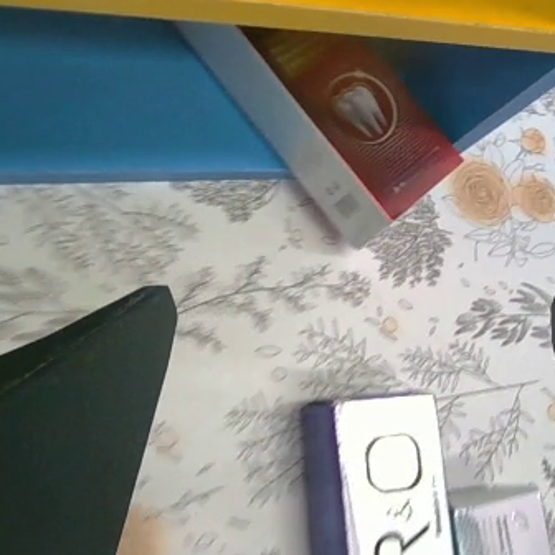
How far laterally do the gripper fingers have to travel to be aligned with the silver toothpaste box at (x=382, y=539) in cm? 0.8 to the right
